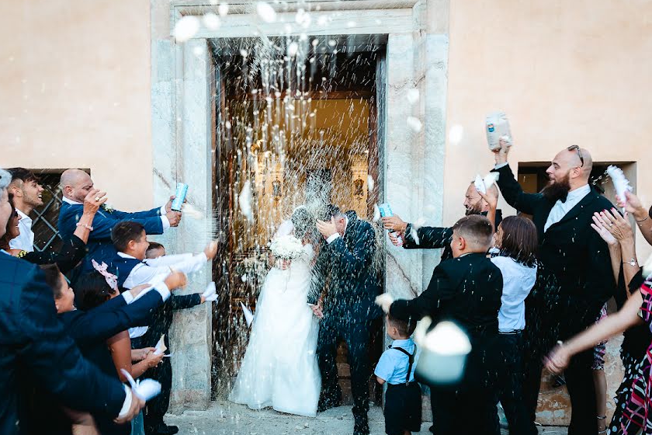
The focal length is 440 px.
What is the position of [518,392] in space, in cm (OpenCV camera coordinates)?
(142, 130, 327)

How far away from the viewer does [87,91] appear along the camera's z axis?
428 centimetres

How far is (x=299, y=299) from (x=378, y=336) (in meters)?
0.97

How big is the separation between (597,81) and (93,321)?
14.5 ft

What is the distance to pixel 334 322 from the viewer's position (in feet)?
13.4

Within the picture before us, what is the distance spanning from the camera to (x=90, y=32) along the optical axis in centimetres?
426

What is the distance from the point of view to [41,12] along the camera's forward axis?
14.1 feet

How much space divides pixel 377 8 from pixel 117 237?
305 centimetres

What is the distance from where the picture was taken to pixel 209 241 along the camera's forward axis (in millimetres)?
4299

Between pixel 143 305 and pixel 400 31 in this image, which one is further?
pixel 400 31

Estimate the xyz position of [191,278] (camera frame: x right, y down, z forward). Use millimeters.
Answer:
(-1329, 601, 4309)

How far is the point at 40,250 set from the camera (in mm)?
4523

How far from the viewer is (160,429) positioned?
12.4ft

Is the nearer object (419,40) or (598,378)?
(598,378)

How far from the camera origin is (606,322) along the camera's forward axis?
7.19ft

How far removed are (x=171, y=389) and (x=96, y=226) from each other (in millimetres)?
1705

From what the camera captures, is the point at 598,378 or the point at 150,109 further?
the point at 150,109

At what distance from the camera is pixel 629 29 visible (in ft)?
13.1

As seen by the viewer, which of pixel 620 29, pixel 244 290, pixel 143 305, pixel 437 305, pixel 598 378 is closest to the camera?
pixel 143 305

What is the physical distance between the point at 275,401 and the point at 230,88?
345 cm

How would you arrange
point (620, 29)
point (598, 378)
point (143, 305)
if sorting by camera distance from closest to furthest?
point (143, 305) < point (598, 378) < point (620, 29)

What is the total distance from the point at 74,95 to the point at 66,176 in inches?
43.6

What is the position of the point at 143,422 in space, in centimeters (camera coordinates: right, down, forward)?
(-121, 136, 290)
